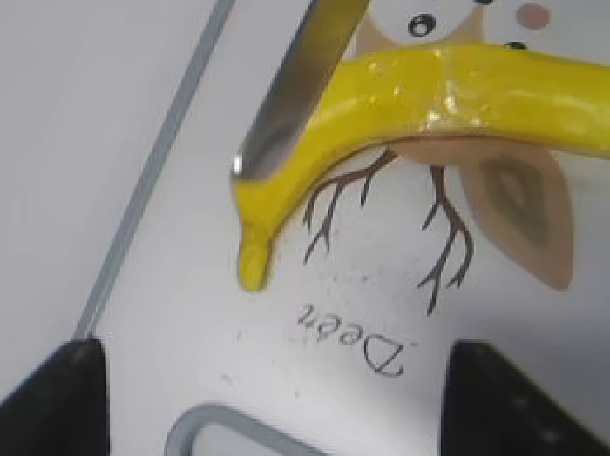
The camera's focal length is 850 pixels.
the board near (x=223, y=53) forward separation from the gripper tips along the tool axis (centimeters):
27.6
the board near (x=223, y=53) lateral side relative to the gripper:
left
